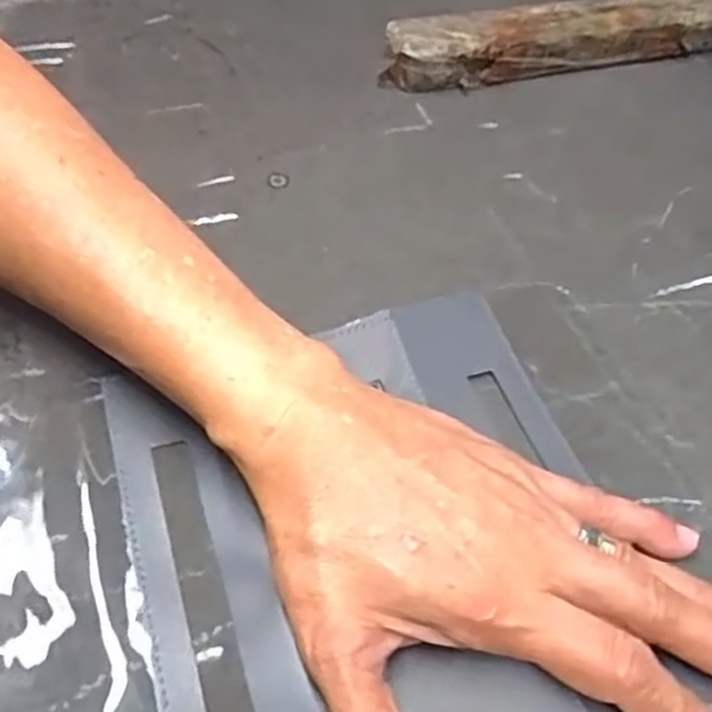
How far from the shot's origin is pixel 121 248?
275mm

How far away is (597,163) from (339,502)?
0.950ft

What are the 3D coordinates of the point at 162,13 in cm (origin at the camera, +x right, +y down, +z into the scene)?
(-13.2, -23.4, 52.5)

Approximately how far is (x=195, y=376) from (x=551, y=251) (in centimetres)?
22.5

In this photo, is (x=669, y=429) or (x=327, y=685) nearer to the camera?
(x=327, y=685)

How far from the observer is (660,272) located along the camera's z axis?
15.53 inches

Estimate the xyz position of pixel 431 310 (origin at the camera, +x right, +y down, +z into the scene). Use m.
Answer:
(0.034, -0.020, 0.347)

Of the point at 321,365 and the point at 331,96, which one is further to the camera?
the point at 331,96

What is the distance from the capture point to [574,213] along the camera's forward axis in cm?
42.4

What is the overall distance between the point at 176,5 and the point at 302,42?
95mm

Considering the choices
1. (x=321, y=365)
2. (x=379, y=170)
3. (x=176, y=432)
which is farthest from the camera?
(x=379, y=170)

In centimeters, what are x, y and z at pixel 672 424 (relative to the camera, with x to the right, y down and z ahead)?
(13.6, 3.0, 33.2)

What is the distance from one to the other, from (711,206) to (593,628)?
0.938ft

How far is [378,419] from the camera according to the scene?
26.5 cm

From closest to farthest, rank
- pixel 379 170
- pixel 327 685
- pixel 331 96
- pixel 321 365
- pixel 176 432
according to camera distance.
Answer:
pixel 327 685, pixel 321 365, pixel 176 432, pixel 379 170, pixel 331 96

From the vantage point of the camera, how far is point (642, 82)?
0.516 meters

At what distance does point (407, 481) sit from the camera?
25.2 cm

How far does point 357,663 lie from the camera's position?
23.0cm

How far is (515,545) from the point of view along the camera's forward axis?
24.5 cm

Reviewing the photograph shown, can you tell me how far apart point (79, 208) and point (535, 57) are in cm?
33.7

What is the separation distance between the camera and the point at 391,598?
0.236 meters

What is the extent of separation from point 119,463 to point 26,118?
133 mm

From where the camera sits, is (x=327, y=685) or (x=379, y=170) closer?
(x=327, y=685)
